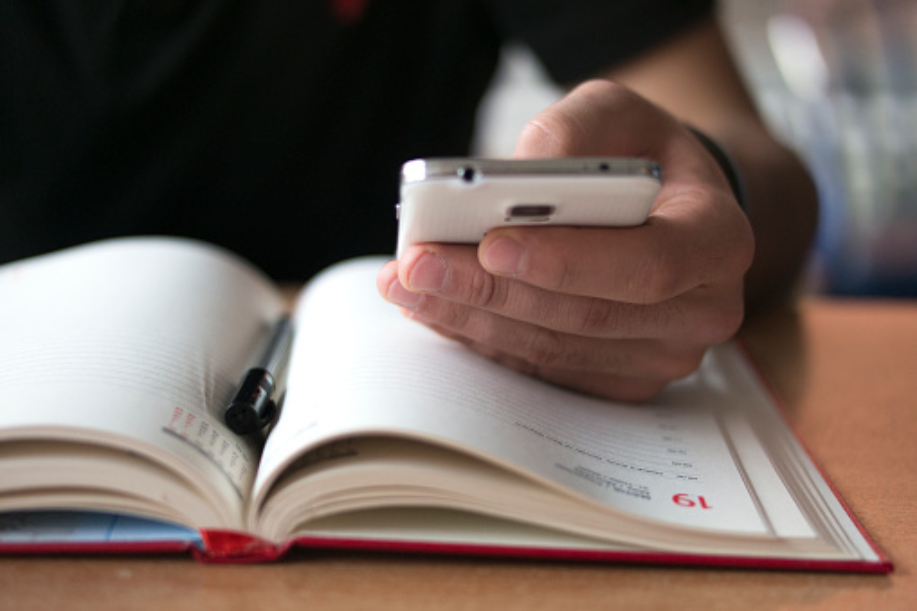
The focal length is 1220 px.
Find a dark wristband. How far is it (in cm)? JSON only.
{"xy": [725, 166], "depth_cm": 43.3}
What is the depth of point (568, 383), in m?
0.390
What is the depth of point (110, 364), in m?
0.347
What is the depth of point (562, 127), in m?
0.360
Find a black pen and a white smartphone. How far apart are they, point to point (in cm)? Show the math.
Black pen: at (262, 384), depth: about 36.8 cm
White smartphone: at (521, 195), depth: about 31.7 cm
Offset across the image: about 9.2 cm
Depth offset = 36.8 - 31.7 = 5.1 cm
Total distance = sqrt(offset across the image^2 + depth offset^2) = sqrt(9.2^2 + 5.1^2) = 10.5 cm
